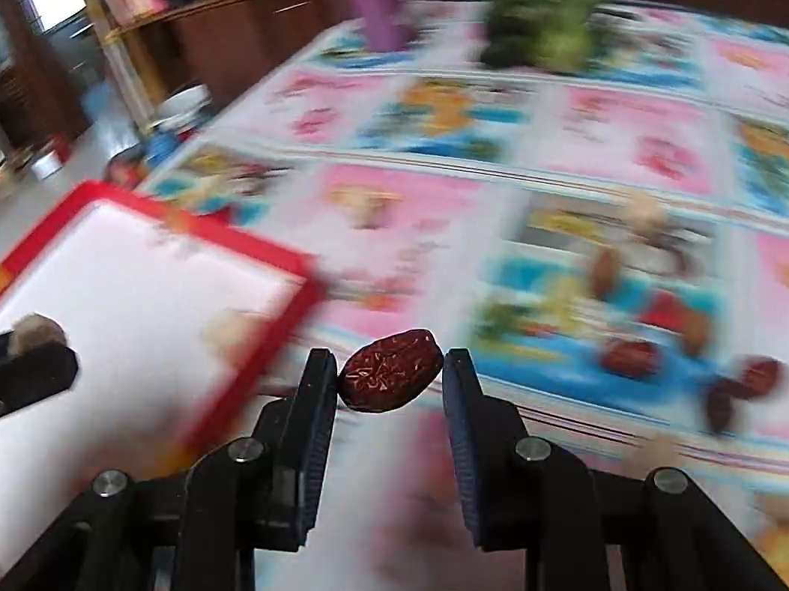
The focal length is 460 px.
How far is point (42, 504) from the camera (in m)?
0.160
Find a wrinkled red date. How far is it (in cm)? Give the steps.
Position in the image: (391, 371)
Edges: (374, 342), (406, 404)
Size in pixels = sqrt((406 - 374)^2 + (404 - 342)^2) = 70 px
Physical size ≈ 1.9 cm
Distance from the camera = focal length * physical size / size in pixels = 460 * 1.9 / 70 = 12.5 cm
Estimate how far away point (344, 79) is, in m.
0.456
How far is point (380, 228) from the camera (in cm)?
27.5
